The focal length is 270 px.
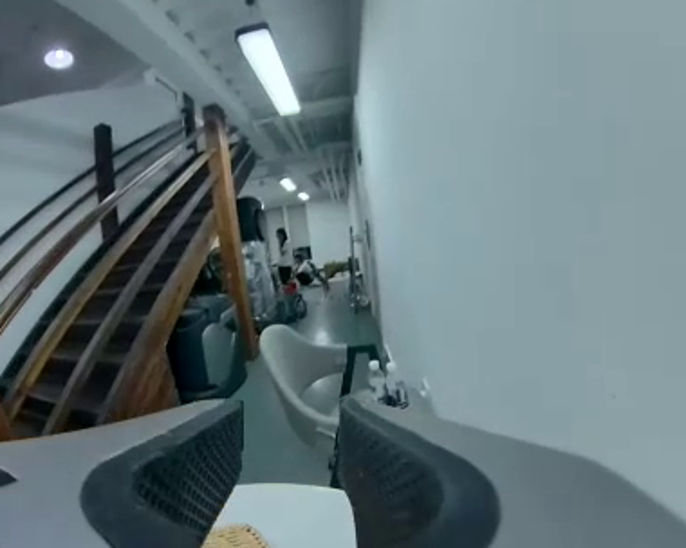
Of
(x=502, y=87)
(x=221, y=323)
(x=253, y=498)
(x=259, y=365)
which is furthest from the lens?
(x=259, y=365)

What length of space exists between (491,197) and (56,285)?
9.867ft

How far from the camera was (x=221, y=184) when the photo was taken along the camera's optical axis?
7.215 feet

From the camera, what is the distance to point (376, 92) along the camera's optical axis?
1387 mm

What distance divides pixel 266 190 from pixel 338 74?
91.08 inches

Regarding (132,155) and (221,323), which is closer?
(221,323)

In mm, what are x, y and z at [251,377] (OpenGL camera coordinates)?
(-737, -877, -2122)

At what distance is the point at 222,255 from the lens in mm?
2281

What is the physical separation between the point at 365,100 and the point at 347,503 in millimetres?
2126

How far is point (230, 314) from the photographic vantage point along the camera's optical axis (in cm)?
195.9

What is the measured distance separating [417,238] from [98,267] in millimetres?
1336

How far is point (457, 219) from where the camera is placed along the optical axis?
0.680 metres

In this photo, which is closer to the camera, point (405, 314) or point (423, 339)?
point (423, 339)

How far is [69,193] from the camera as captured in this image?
1.816 m

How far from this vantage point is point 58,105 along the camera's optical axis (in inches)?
63.07

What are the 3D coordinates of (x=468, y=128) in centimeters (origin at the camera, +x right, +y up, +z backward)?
(27.4, 30.1, -53.1)

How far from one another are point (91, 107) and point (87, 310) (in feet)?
8.382

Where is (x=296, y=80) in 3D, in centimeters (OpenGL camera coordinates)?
(-40.3, 198.8, -241.8)

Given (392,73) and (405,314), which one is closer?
(392,73)

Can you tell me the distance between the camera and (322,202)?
456.1 centimetres

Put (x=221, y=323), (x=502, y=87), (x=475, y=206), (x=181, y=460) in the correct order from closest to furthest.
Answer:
(x=181, y=460)
(x=502, y=87)
(x=475, y=206)
(x=221, y=323)

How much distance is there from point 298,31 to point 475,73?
81.40 inches

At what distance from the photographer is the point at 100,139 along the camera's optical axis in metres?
2.169
